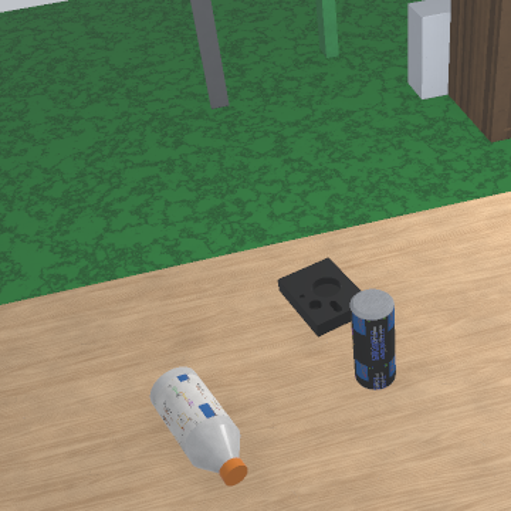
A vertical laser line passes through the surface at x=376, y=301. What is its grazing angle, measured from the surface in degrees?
90

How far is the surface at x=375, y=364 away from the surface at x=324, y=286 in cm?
21.3

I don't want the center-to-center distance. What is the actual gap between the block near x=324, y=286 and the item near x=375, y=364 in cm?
7.7

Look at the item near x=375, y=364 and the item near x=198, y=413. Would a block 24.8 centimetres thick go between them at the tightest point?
no

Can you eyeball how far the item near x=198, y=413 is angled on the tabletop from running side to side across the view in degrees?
59

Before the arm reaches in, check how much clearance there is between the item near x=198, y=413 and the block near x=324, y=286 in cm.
17.8

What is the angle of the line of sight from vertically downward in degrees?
51

